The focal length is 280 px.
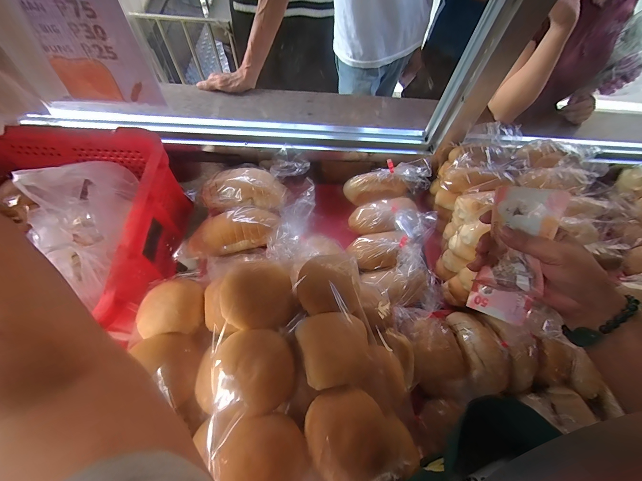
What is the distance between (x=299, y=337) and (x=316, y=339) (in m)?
0.02

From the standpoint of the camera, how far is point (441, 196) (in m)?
0.57

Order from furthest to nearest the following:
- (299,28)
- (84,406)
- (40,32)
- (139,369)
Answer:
(299,28)
(40,32)
(139,369)
(84,406)

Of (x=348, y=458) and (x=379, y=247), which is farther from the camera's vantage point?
(x=379, y=247)

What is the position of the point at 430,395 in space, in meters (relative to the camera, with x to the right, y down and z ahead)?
(0.177, 0.249, 0.458)

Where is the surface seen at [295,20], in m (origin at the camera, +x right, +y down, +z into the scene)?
(-0.110, -0.938, 1.212)

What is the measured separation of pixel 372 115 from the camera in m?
0.71

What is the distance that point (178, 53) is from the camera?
177.8 centimetres

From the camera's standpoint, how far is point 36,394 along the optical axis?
16.8cm

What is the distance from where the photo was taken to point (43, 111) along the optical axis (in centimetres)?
52.6

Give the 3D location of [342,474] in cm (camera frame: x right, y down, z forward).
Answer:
(2.1, 22.7, 27.6)

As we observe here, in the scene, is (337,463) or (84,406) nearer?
(84,406)

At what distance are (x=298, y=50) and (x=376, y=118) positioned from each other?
2.676ft

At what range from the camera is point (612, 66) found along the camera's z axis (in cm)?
72.9

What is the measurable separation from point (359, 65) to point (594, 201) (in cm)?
80.3

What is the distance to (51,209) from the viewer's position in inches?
17.37

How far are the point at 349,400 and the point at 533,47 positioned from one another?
2.697ft

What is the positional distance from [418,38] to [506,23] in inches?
32.07

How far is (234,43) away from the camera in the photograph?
4.206ft

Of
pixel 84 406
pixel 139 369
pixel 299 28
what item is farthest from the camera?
pixel 299 28

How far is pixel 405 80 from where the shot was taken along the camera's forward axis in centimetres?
119.5

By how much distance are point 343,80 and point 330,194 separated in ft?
2.23

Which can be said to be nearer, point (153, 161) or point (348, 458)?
point (348, 458)
